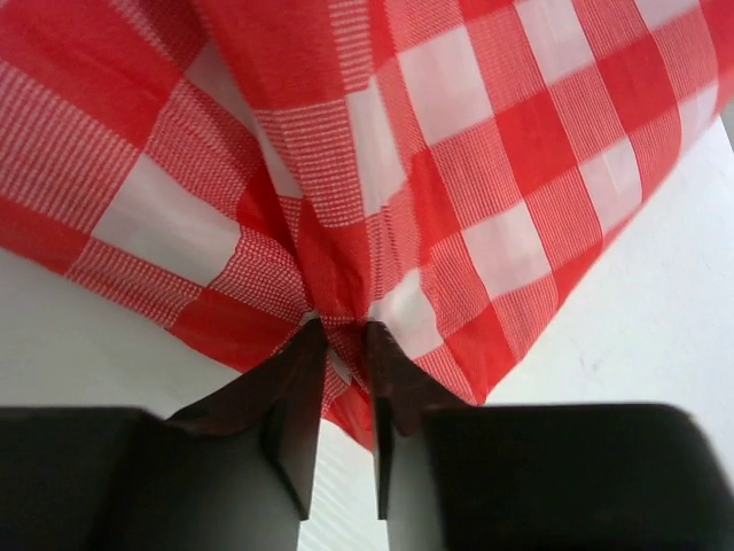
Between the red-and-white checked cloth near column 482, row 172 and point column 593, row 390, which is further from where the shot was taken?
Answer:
Point column 593, row 390
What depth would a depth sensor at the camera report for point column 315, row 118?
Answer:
Around 124 millimeters
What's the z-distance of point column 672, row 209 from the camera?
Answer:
Around 262 millimeters
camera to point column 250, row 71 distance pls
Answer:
Around 121 millimeters
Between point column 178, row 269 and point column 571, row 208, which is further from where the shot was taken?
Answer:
Point column 571, row 208
